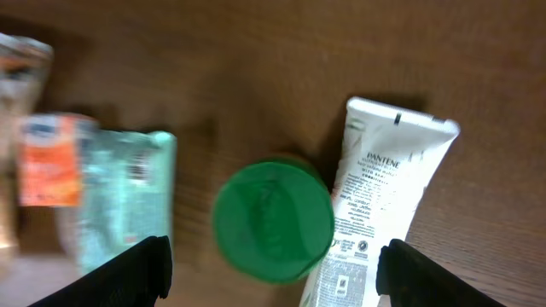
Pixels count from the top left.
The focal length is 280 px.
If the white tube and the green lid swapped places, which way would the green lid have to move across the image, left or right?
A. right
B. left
A. right
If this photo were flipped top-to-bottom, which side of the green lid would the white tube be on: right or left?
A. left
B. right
B. right
